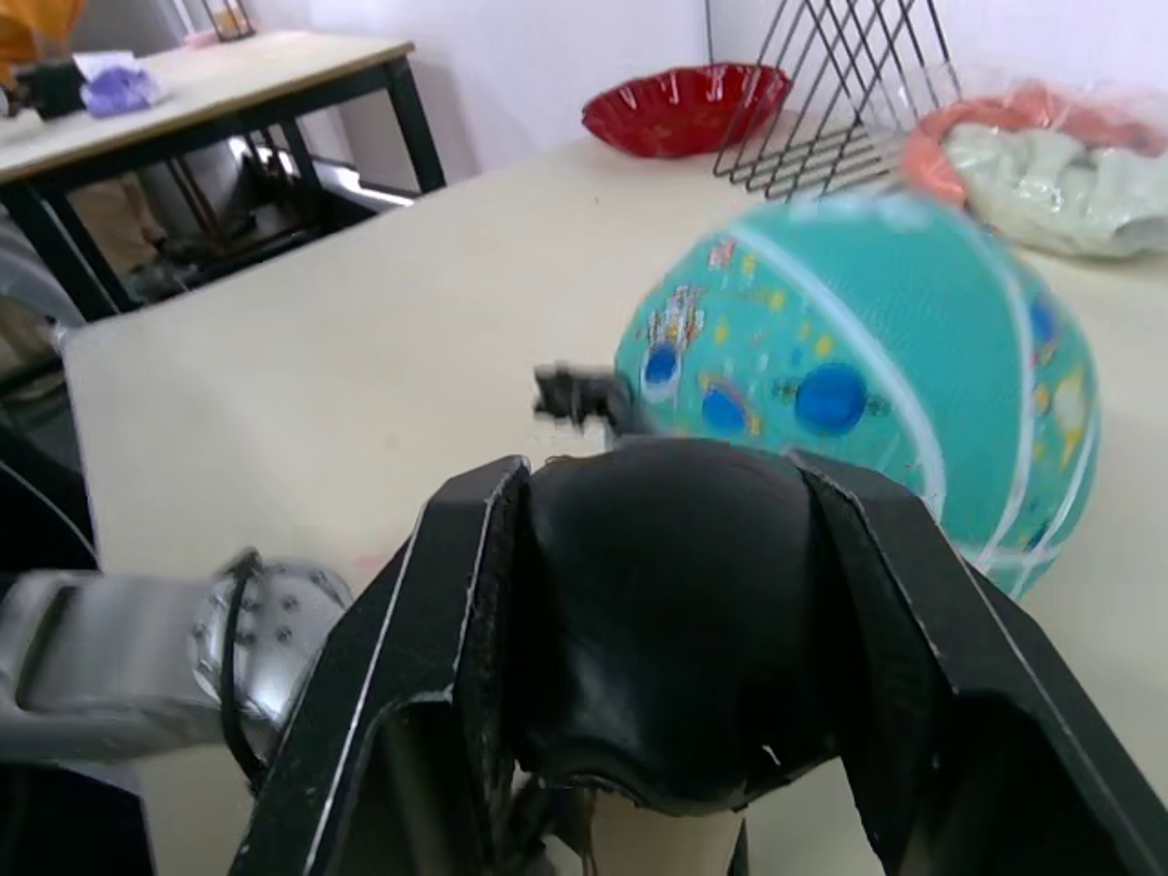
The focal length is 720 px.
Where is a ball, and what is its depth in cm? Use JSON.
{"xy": [862, 329], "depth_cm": 22.5}
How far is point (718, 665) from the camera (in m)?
0.067
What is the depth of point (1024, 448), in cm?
22.7
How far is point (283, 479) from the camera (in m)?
0.461
